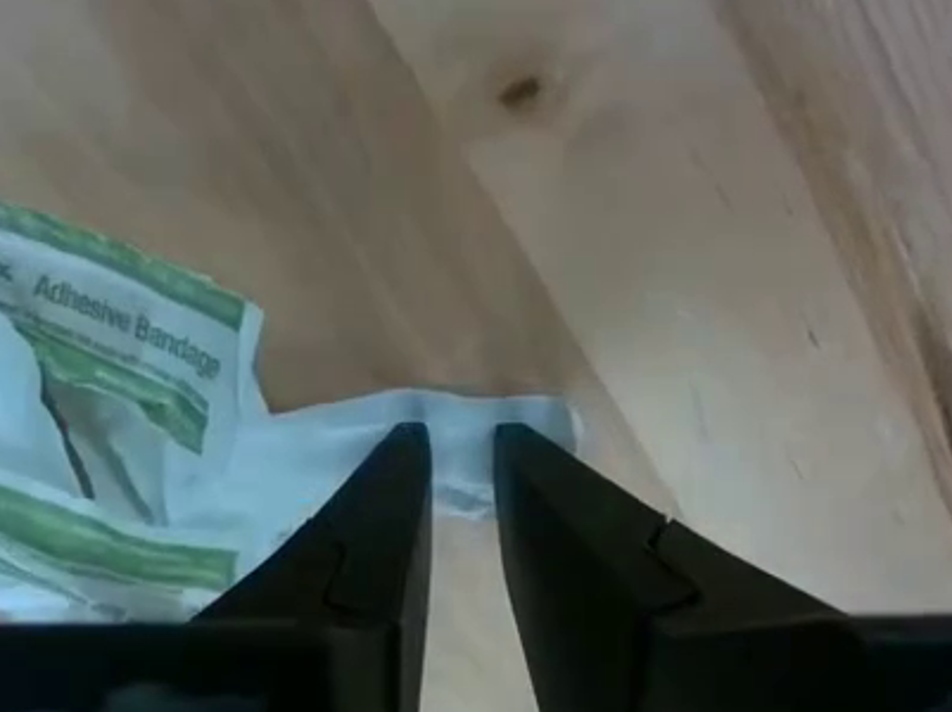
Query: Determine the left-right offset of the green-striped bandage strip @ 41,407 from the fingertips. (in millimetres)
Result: left 58
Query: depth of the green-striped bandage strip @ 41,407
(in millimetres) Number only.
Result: 99
